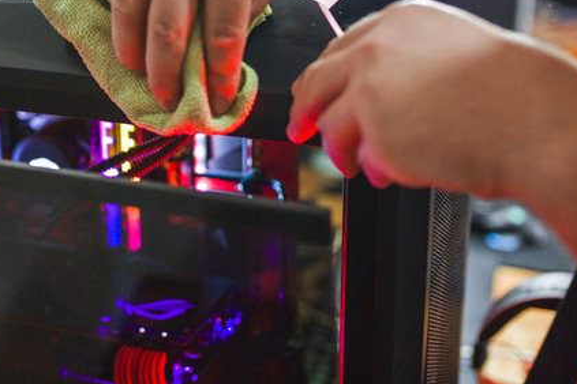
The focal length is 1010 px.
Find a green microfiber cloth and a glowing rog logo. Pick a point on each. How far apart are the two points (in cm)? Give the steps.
Green microfiber cloth: pixel (96, 40), depth ≈ 77.6 cm
Glowing rog logo: pixel (156, 308), depth ≈ 75.3 cm
Difference across the image ≈ 20.7 cm
Depth difference = 77.6 − 75.3 = 2.3 cm
Distance = √(difference across the image² + depth difference²) = √(20.7² + 2.3²) = 20.8 cm
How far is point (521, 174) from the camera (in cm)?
57.6
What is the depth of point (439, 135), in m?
0.60
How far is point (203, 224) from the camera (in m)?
0.67
